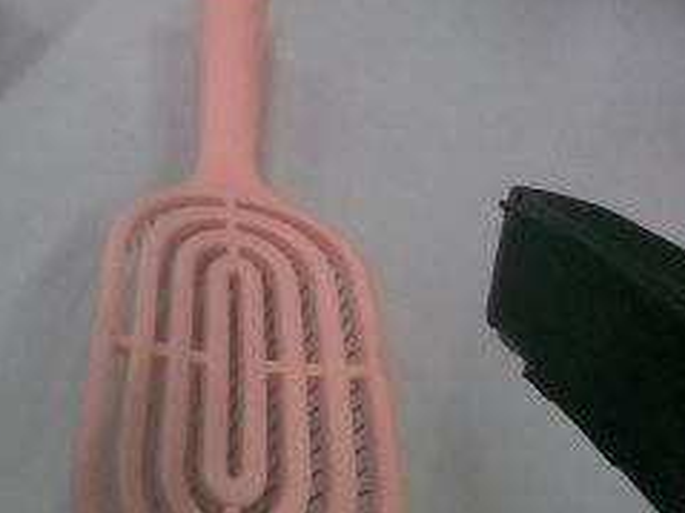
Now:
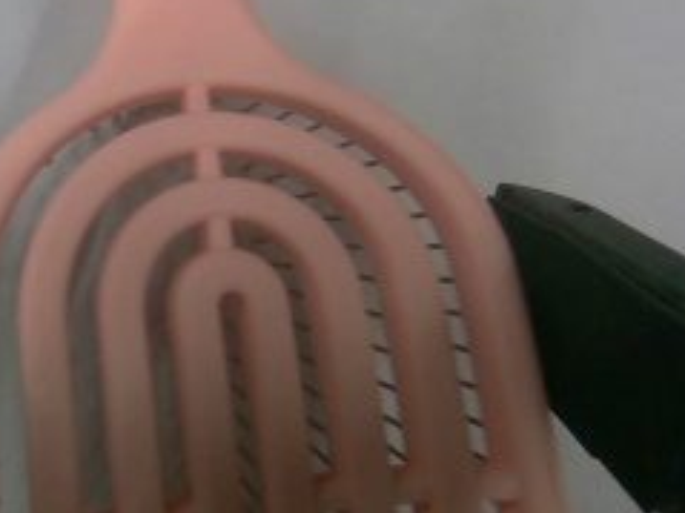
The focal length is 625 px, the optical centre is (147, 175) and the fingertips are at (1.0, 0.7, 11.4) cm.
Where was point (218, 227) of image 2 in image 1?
[233, 247]
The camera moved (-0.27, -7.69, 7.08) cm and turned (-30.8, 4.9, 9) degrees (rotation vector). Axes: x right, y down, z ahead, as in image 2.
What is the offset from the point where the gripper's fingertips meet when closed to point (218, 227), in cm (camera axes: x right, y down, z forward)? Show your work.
Match in image 1: (233, 247)
Lens distortion: small
Without the rotation = (233, 247) rotated by (30.8, -4.9, -9) degrees = (166, -116)
Parallax in y = -116 − 227 = -343 px
Pixels from centre = -116 − 175 = -291 px
Depth = (focal length × move down − pixels from centre × move ahead) ÷ parallax = (625 × (-7.69) − (-291) × 7.08) ÷ (-343) = (-4806.25 − (-2060.28)) ÷ (-343) = -2745.97 ÷ (-343) = 8.0 cm
Right of the camera = (x − centre x) × depth ÷ focal length = (218 − 147) × 8.0 ÷ 625 = 0.9 cm
Down from the camera = (y − centre y) × depth ÷ focal length = (227 − 175) × 8.0 ÷ 625 = 0.7 cm
From the fingertips = (right, down, depth) − fingertips = (0.9, 0.7, 8.0) − (1.0, 0.7, 11.4) = (-0.1, 0.0, -3.4) cm
If I closed now, would that point be between the fingertips? maybe
